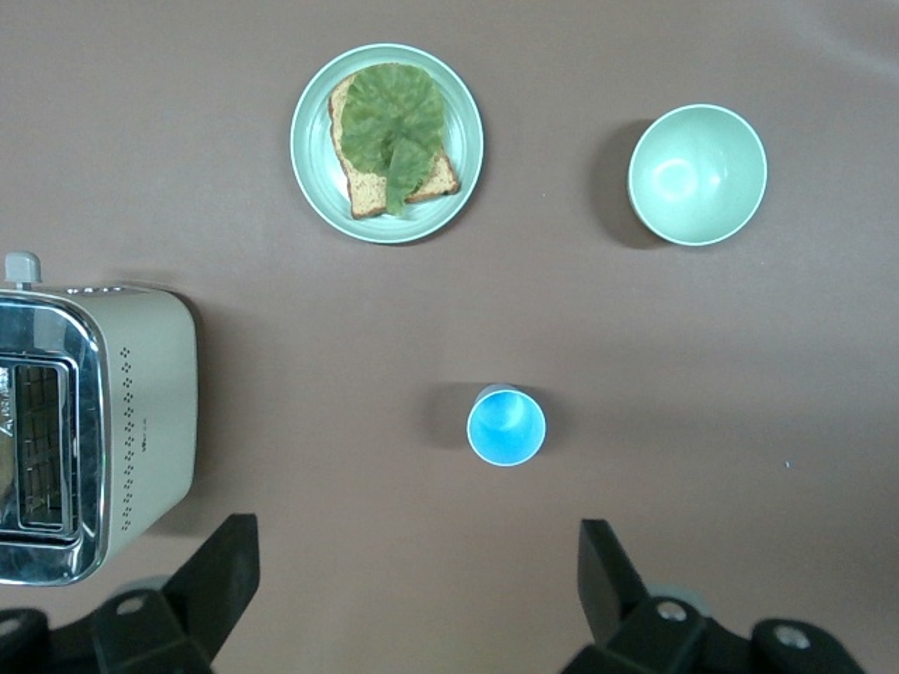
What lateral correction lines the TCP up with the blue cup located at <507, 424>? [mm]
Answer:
Right 69 mm.
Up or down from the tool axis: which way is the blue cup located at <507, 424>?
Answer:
Down.
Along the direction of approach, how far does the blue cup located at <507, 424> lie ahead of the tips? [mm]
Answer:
436 mm.
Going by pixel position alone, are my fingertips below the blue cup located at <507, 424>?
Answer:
Yes.
